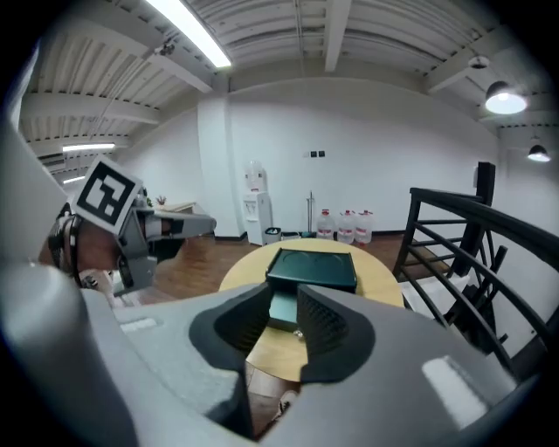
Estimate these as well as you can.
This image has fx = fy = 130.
> Where in the image do you see any box, and how far from the camera (in centimetres)?
(313, 268), 34 cm
> Range to the point at (238, 252)? Use a full sentence.
The distance from the camera to the point at (238, 252) is 176 cm.
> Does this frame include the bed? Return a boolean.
false
> What is the distance between the point at (286, 154) and the point at (246, 120), measured point to point? Use a full sentence.
In the real scene, the point at (286, 154) and the point at (246, 120) are separated by 78 cm, point to point.
